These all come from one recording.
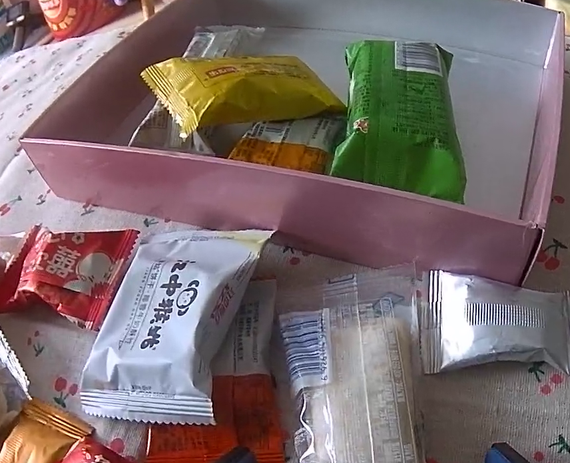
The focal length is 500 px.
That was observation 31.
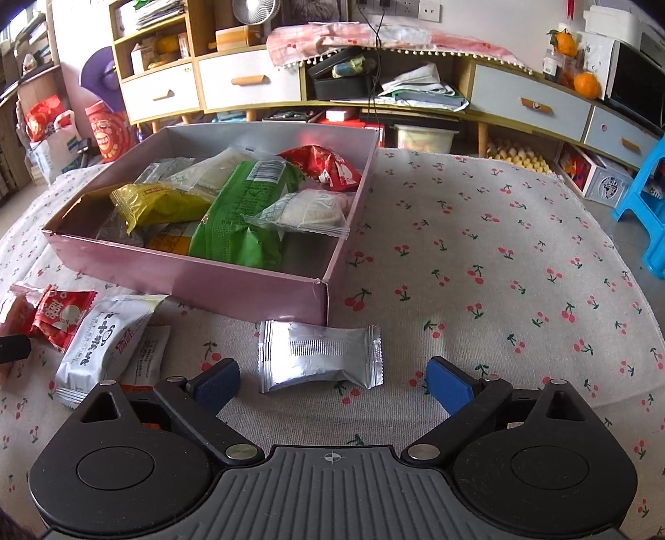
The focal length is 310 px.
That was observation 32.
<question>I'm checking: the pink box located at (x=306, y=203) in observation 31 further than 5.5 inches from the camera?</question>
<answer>Yes</answer>
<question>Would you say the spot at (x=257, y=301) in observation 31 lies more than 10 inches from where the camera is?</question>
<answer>No</answer>
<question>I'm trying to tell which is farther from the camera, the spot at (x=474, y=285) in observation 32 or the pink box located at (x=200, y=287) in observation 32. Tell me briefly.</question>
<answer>The spot at (x=474, y=285) in observation 32, by depth.</answer>
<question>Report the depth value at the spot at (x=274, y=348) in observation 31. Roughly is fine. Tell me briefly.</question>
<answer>I'd say 7 inches.</answer>
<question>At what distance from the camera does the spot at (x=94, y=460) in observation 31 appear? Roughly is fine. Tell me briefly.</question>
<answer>Close to 5 inches.</answer>
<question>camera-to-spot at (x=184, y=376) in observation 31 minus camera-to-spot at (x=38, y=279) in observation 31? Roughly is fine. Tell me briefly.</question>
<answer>Around -2 inches, I think.</answer>
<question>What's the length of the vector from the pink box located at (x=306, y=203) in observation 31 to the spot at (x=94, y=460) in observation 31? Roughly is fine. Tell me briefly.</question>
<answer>It comes to 5 inches.</answer>
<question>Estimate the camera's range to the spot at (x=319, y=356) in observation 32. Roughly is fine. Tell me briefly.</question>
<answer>6 inches or so.</answer>
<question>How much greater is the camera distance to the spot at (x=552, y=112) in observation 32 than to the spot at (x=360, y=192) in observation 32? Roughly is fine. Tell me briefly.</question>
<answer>21 inches behind.</answer>
